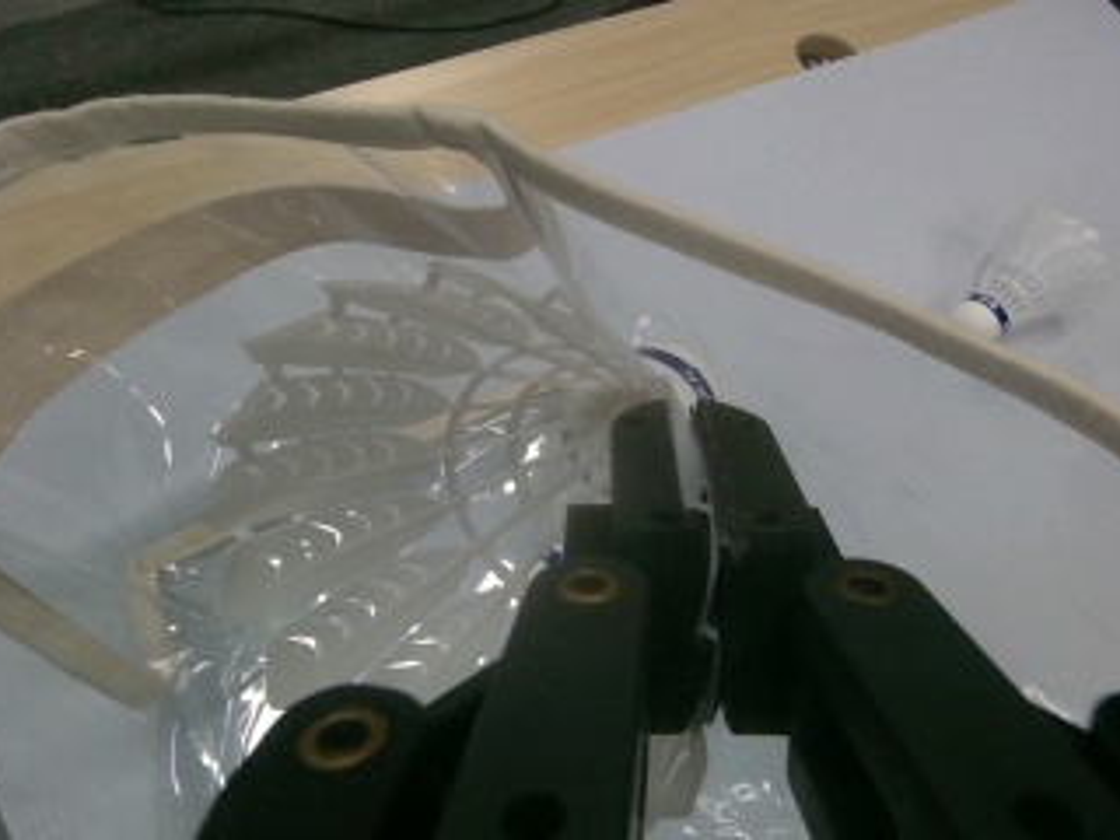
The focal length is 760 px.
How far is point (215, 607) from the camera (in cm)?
27.8
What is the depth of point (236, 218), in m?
0.211
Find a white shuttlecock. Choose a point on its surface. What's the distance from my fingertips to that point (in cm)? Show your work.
Where the fingertips would meet: pixel (674, 470), depth: about 11.4 cm
White shuttlecock: pixel (1044, 260), depth: about 38.9 cm
Forward = object depth - fingertip depth = 38.9 - 11.4 = 27.5 cm
Right of the fingertips: about 21.4 cm
Down from the fingertips: about -9.0 cm
Total distance = sqrt(forward^2 + right^2 + down^2) = sqrt(27.5^2 + 21.4^2 + (-9.0)^2) = 36.0 cm
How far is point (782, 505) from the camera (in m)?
0.084
